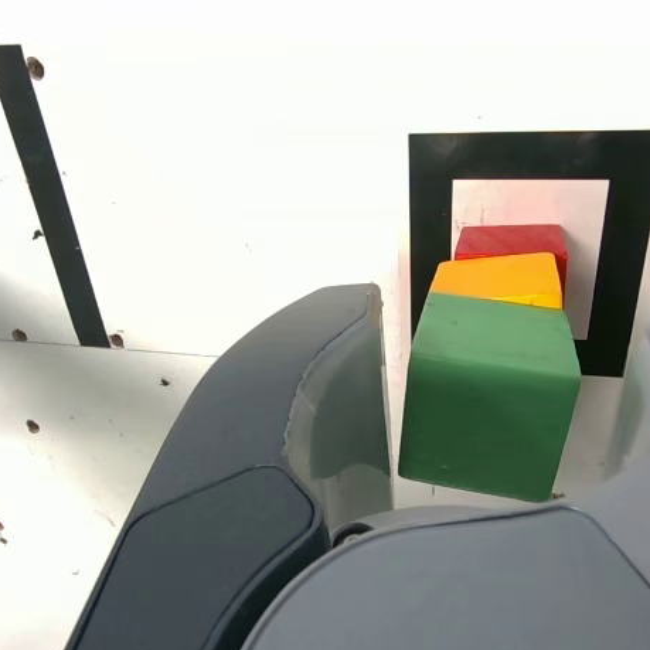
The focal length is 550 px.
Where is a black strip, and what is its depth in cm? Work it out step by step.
Location: (4, 57)
Endpoints: (1, 46), (99, 346)
Apparent span = sqrt((99 - 1)^2 + (346 - 46)^2) = 316 px
Physical span ≈ 14.9 cm
Distance = focal length * physical span / apparent span = 550 * 14.9 / 316 = 25.9 cm
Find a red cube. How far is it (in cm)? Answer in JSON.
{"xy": [480, 241], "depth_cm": 21.4}
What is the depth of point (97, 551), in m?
0.396
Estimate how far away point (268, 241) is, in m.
0.258
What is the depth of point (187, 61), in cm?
22.9
